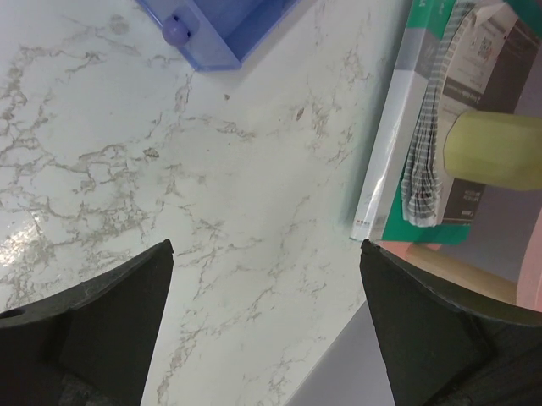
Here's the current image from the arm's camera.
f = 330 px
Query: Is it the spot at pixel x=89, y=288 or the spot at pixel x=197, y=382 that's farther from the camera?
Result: spot at pixel x=197, y=382
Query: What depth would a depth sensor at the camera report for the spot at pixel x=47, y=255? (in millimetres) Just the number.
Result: 256
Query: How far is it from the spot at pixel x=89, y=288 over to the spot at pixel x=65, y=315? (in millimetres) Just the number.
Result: 21
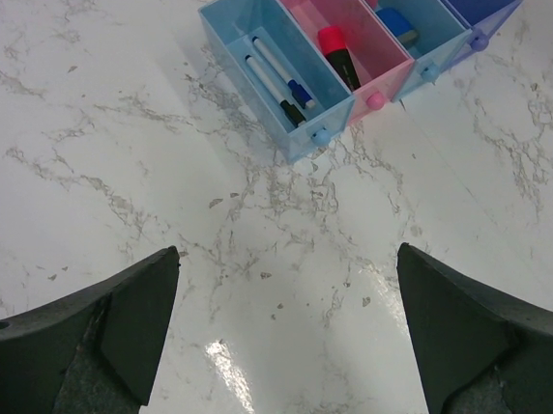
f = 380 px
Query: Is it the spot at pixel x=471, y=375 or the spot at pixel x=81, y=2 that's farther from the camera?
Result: spot at pixel x=81, y=2
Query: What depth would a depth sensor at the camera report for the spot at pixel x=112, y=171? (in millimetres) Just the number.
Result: 404
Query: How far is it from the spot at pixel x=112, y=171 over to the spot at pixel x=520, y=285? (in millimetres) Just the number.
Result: 446
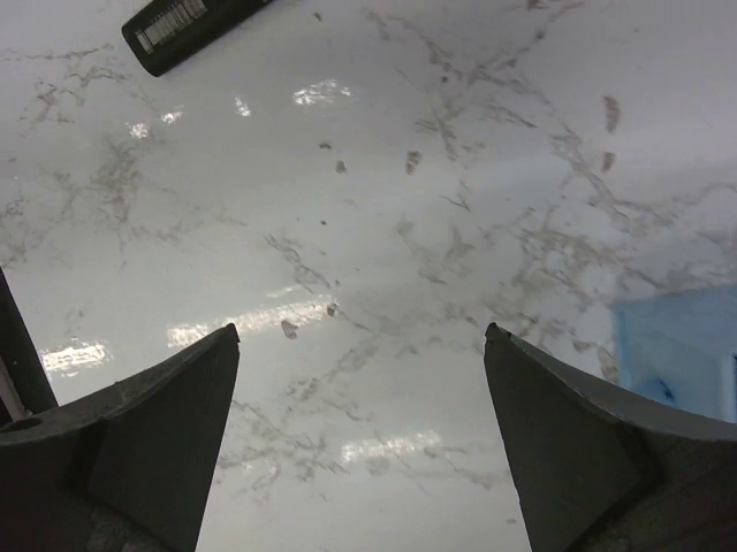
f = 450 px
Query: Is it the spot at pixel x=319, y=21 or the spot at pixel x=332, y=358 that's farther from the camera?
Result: spot at pixel x=332, y=358
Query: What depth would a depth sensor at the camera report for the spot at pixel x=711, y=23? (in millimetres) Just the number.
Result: 191
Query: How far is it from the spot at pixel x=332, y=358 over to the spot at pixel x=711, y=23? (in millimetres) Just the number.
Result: 228
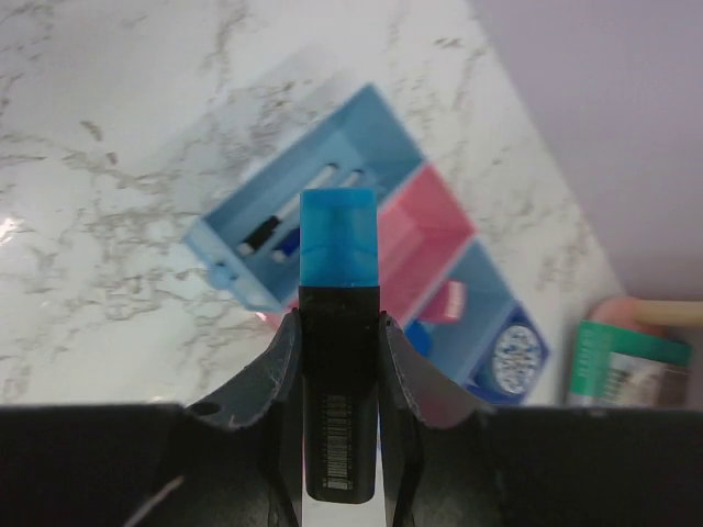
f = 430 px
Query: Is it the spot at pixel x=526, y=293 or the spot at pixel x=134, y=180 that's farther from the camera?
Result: spot at pixel x=526, y=293
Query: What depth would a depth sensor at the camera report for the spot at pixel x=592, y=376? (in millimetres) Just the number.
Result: 480
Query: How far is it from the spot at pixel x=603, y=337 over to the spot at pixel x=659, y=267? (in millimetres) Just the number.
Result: 142
